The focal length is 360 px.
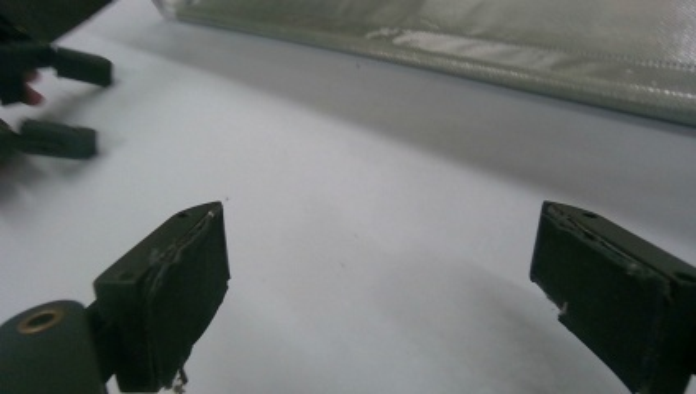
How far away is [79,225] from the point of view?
0.726 ft

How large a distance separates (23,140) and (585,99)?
31.4 cm

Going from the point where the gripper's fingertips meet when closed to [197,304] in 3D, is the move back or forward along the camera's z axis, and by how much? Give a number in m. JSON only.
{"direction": "back", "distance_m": 0.036}

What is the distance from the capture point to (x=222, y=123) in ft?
0.756

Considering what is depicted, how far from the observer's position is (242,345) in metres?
0.143

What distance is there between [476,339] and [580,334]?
0.147 ft

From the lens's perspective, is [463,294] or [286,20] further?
[286,20]

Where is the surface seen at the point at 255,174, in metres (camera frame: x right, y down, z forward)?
(-0.050, -0.012, 0.194)

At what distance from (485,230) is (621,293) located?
71 millimetres

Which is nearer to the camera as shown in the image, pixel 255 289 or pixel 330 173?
pixel 255 289

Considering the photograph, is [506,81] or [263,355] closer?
[263,355]

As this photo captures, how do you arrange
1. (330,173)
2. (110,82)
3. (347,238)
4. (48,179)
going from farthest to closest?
(110,82) > (48,179) > (330,173) > (347,238)

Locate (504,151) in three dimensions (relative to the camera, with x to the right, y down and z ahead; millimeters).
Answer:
(67, -19, 153)

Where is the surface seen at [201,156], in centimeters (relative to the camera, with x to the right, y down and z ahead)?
(-9.0, -2.4, 21.9)

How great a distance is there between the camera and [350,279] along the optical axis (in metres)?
0.144

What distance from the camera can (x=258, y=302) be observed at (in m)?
0.151

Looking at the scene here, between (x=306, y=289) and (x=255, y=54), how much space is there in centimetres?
19.3

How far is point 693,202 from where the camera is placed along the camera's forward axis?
11.9 cm

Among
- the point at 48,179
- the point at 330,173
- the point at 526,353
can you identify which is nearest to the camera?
the point at 526,353

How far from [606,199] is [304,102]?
6.25 inches

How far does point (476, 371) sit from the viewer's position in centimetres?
11.3

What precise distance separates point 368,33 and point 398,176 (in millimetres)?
118

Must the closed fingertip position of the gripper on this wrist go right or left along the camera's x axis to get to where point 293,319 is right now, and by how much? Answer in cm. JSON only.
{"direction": "left", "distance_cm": 3.1}

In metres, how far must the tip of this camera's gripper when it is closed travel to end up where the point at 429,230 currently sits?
0.041

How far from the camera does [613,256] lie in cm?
6.8

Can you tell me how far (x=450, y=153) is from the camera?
0.161 metres

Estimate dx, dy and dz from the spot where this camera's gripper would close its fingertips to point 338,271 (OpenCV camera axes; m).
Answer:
(-0.012, 0.024, 0.035)
